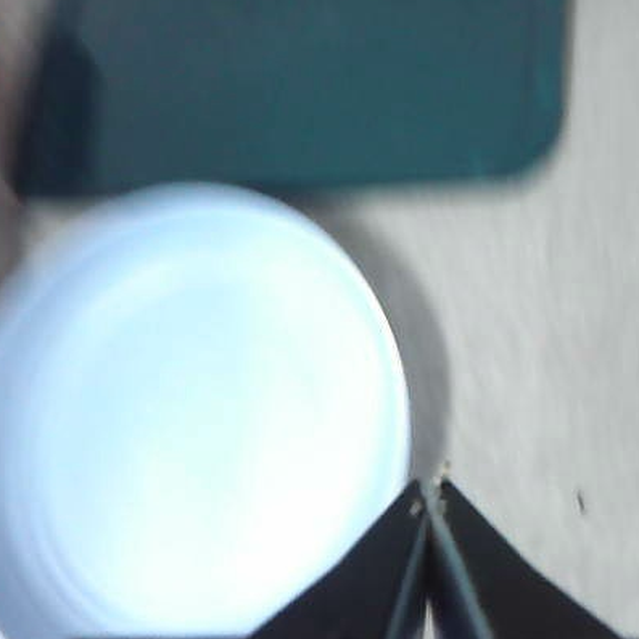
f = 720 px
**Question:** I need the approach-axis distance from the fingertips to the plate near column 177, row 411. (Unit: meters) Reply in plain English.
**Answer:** Projected onto the approach axis, the distance from the fingertips to the plate near column 177, row 411 comes to 0.176 meters.

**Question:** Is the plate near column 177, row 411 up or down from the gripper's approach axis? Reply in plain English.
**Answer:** For pointing at the plate near column 177, row 411, the required vertical shift in the gripper frame is down.

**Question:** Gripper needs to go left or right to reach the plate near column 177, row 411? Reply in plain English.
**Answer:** In this image, the plate near column 177, row 411 sits on the gripper's left.

